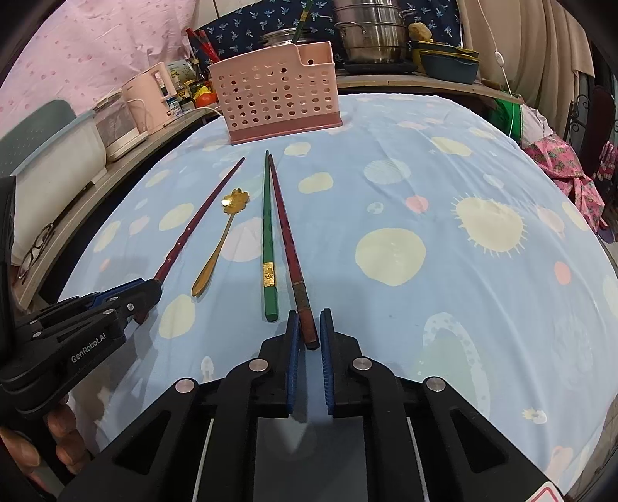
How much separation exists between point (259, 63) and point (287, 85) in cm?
5.5

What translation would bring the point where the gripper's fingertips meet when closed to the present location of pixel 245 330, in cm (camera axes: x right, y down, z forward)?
(-3.9, 0.4, 0.0)

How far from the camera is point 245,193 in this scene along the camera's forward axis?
0.217 m

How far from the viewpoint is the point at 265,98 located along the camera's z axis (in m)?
0.290

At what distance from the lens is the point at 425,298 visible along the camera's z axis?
4.84 inches

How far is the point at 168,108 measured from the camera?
2.033ft

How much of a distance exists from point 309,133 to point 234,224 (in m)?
0.195

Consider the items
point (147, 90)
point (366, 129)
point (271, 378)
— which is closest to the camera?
point (271, 378)

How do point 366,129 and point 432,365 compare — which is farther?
point 366,129

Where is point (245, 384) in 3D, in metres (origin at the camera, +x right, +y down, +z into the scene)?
(-0.020, 0.039, 0.065)

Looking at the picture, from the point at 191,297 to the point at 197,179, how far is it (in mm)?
197

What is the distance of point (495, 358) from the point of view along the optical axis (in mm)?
89

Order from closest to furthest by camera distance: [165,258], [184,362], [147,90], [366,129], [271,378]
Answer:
[271,378] → [184,362] → [165,258] → [366,129] → [147,90]

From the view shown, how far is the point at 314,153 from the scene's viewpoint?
25.8 cm

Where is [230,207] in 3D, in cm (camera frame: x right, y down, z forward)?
(-7.6, -4.8, 21.2)

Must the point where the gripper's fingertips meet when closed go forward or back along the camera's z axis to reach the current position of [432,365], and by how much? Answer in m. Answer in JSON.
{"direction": "back", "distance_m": 0.031}

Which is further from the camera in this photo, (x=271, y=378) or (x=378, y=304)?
(x=378, y=304)

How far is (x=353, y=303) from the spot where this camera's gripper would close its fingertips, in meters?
0.026

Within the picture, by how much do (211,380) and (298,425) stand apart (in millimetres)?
53

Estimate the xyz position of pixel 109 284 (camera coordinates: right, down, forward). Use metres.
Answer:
(-0.209, 0.026, 0.182)

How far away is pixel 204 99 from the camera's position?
2.400ft

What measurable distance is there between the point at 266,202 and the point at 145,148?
1.475 ft

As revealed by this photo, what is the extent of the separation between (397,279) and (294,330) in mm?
69

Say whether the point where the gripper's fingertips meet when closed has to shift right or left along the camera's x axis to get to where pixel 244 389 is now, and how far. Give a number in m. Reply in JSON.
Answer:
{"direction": "left", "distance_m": 0.021}

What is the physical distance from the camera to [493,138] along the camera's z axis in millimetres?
252

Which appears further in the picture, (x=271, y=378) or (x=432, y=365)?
(x=432, y=365)

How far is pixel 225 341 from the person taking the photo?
0.415ft
